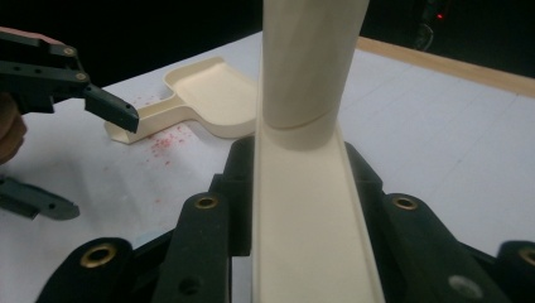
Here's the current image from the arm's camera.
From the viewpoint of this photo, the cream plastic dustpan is 0.337 metres away.
